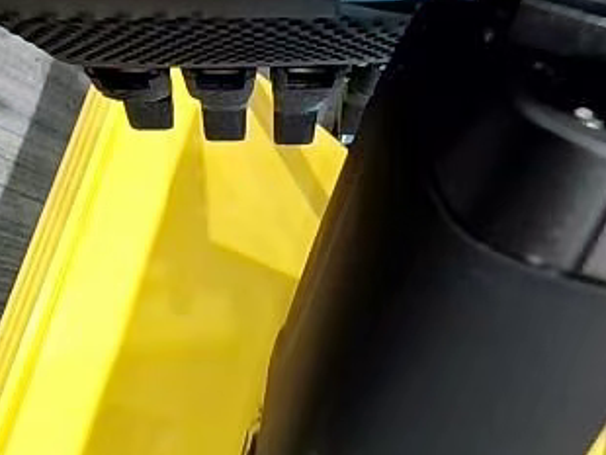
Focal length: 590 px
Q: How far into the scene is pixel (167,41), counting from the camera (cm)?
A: 8.8
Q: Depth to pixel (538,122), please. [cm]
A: 5.4
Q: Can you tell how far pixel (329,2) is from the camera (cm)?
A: 6.9
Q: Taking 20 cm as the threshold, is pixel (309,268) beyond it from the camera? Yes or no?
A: no
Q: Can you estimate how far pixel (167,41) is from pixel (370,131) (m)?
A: 0.039
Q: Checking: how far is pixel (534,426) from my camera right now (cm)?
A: 7.4
